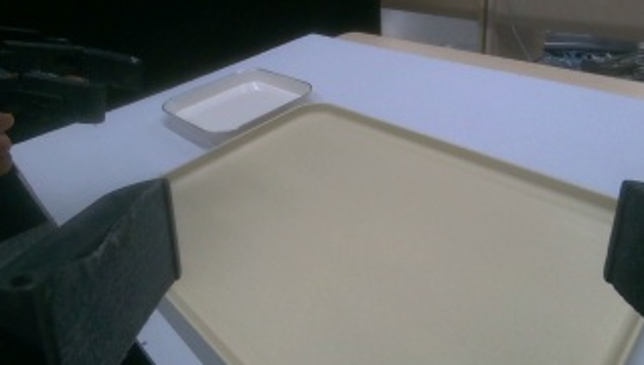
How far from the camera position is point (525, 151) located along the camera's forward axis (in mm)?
397

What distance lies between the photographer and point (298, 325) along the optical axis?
0.282 meters

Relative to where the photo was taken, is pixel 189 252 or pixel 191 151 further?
pixel 191 151

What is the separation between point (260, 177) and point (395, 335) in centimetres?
21.1

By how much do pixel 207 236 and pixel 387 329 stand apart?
16.9cm

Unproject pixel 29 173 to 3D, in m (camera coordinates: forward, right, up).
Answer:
(0.494, -0.317, 0.011)

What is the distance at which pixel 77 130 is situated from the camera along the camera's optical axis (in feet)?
1.857

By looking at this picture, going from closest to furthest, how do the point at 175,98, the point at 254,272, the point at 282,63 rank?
the point at 254,272 → the point at 175,98 → the point at 282,63

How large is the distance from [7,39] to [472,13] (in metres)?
1.382

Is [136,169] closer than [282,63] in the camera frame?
Yes

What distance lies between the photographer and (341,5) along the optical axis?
1.049 meters

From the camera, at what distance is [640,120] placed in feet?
1.347

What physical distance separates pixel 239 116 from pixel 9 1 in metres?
0.403

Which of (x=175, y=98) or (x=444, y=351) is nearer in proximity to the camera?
(x=444, y=351)

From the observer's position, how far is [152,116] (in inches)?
22.45

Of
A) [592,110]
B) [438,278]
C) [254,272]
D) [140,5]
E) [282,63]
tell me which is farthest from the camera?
[140,5]

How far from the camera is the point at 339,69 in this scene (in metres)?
0.615

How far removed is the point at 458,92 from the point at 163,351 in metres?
0.406

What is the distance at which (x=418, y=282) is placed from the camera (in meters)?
0.294

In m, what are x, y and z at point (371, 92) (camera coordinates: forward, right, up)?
(0.542, 0.062, 0.113)

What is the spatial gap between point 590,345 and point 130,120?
53.7cm

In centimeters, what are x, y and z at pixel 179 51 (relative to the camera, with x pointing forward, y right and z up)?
(83.3, -26.8, 24.7)

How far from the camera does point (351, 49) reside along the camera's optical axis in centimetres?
67.4
